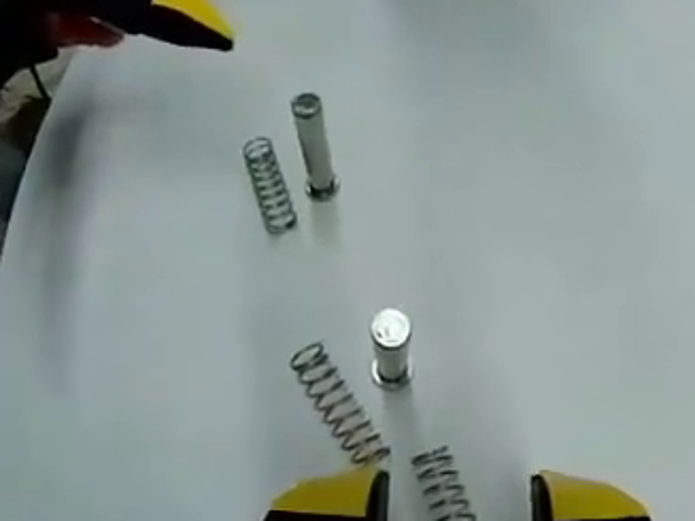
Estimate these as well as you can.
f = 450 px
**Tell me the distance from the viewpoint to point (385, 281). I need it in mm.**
197 millimeters

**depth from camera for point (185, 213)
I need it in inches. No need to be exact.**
9 inches

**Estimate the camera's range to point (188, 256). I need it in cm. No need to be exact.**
21 centimeters

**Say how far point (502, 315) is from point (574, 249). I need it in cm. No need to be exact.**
5 centimeters

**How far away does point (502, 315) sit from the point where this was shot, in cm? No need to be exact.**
19 centimeters

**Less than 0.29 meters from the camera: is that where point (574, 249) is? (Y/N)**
Y

